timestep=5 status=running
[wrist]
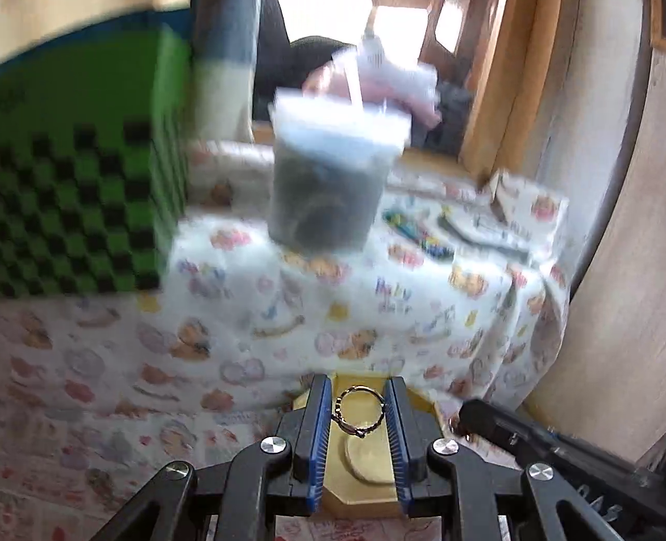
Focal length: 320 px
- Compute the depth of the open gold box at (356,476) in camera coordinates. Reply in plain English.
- 21.2 centimetres, roughly.
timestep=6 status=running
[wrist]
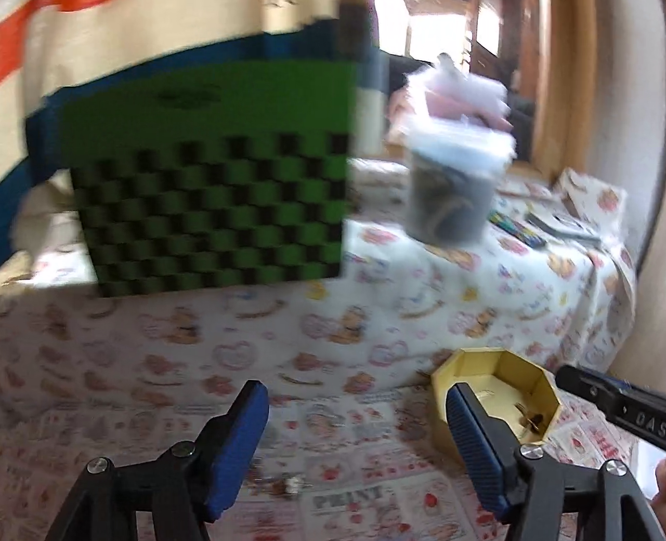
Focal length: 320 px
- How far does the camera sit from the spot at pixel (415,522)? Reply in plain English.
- It's about 17.1 centimetres away.
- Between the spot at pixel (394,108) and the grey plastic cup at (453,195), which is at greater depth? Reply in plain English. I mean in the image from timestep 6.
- The spot at pixel (394,108) is more distant.
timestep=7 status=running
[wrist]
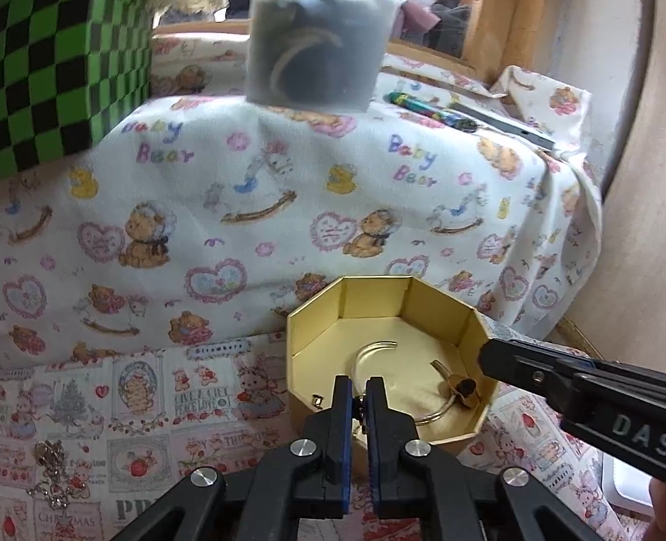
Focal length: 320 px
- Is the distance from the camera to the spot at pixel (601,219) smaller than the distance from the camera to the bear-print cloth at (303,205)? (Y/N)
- N
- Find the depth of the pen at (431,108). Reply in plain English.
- About 20.0 centimetres from the camera.
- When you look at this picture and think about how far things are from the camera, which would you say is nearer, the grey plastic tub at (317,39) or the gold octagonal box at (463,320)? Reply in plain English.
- The grey plastic tub is closer.
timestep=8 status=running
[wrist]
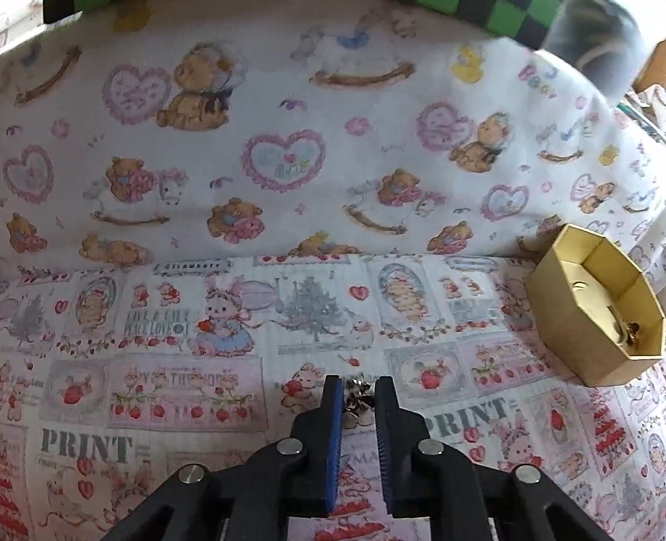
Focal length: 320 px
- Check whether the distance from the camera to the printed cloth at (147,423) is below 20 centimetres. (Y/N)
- Y
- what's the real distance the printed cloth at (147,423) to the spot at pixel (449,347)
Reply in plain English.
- 15.1 centimetres or so.
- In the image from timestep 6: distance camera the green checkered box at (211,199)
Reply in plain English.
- Somewhere near 16.4 centimetres.
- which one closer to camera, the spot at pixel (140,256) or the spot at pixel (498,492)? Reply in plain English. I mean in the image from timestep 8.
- Pretty sure it's the spot at pixel (498,492).
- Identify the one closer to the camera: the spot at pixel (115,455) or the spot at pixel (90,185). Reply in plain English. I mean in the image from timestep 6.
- Going with the spot at pixel (90,185).
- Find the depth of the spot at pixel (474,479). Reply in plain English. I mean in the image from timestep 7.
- The spot at pixel (474,479) sits about 6.2 centimetres away.
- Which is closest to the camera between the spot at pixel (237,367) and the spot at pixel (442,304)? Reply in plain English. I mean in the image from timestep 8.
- I'd say the spot at pixel (237,367).
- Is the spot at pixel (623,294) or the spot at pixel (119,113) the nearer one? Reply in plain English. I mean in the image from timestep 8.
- The spot at pixel (119,113) sits closer.
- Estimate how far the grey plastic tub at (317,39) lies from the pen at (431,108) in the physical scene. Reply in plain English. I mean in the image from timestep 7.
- The distance is about 10.5 centimetres.
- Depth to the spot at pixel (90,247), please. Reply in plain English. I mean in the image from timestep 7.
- Looks like 13.3 centimetres.
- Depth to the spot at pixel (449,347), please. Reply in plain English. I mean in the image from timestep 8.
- 15.7 centimetres, roughly.
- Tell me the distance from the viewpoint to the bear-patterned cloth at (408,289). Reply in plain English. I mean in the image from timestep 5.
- Somewhere near 22.8 centimetres.
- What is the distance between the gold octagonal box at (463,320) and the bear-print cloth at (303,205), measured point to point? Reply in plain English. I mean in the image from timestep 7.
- They're about 12.6 centimetres apart.
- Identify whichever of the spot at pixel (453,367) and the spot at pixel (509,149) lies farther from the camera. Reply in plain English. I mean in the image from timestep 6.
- The spot at pixel (453,367).
